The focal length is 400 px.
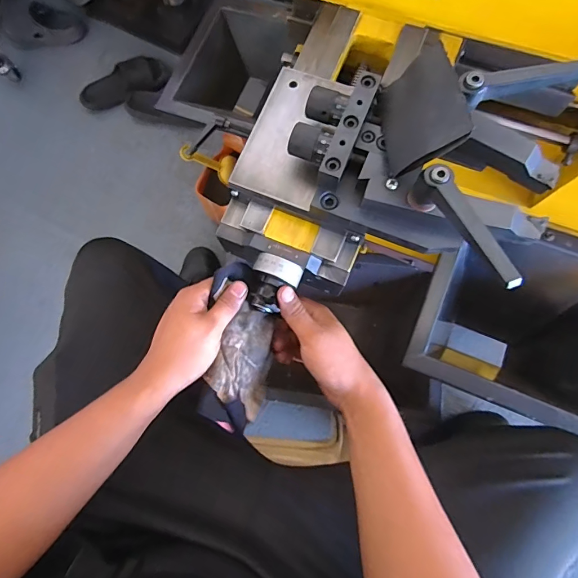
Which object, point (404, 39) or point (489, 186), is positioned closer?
point (404, 39)

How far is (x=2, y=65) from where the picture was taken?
3.437ft

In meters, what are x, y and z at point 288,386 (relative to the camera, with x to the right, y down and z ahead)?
(-0.005, 0.209, 0.901)

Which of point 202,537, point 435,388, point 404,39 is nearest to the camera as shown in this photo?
point 202,537

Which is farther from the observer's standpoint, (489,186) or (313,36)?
(489,186)

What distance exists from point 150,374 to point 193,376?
0.039 m

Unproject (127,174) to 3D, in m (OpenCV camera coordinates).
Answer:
(-0.449, -0.320, 1.061)

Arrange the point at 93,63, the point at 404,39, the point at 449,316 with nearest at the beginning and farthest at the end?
1. the point at 404,39
2. the point at 449,316
3. the point at 93,63

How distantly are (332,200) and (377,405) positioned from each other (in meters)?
0.198

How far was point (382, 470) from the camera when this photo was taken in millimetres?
381

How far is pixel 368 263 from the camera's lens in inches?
36.82

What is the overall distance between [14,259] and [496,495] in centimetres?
127.9

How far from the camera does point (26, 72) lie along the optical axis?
113.8 cm

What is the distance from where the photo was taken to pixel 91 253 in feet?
1.680

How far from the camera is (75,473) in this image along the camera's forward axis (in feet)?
1.096

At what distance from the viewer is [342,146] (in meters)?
0.354

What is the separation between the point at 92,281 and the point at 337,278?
30.5 cm

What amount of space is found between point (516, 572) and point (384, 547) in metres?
0.174

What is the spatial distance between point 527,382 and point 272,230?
23.15 inches

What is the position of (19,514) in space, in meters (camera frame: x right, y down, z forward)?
(-0.212, 0.175, 0.315)

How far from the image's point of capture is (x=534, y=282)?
734 millimetres

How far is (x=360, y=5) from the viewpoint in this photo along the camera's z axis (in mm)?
482

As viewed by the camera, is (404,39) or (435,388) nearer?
(404,39)
